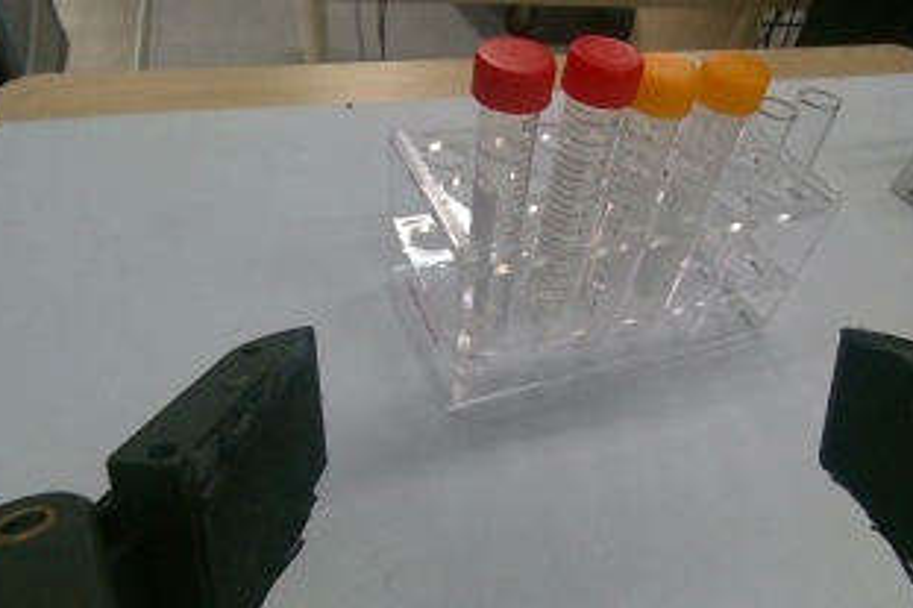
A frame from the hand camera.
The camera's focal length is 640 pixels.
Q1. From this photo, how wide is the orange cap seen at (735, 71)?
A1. Around 18 mm.

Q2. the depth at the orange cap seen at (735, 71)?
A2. Around 187 mm.

